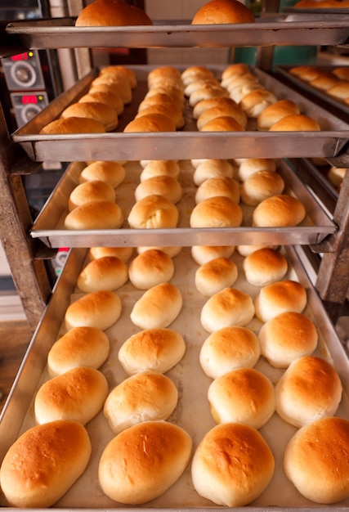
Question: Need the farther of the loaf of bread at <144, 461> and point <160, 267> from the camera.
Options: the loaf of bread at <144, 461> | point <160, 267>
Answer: point <160, 267>

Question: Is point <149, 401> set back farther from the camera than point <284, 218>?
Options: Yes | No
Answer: No

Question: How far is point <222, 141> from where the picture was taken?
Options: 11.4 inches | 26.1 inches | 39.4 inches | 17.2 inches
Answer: 26.1 inches

